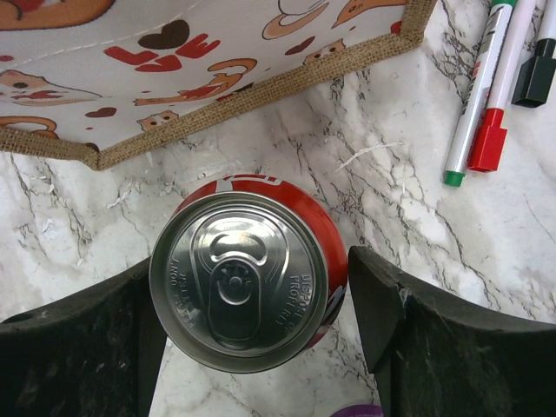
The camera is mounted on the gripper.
What distance is the surface at (301, 90) from the camera at? Use a full sentence.
In camera coordinates, the surface at (301, 90) has a depth of 0.208 meters.
Tell me how far into the scene the surface at (20, 204) sits, measured from the camera. Use a full sentence.
The image puts the surface at (20, 204) at a depth of 0.240 meters.
The surface at (308, 390) from the surface at (540, 312), distance? Use a full sentence.
Taking depth into account, the surface at (308, 390) and the surface at (540, 312) are 0.144 meters apart.
In this picture, how far from the camera is the surface at (227, 152)? Use a full sentence.
The surface at (227, 152) sits 0.216 meters from the camera.
Let me know the depth of the surface at (475, 135). Use a full sentence.
The camera sees the surface at (475, 135) at a depth of 0.188 meters.
depth of the surface at (417, 164)
Use a full sentence.
Relative to the camera, the surface at (417, 164) sits at a depth of 0.200 meters.
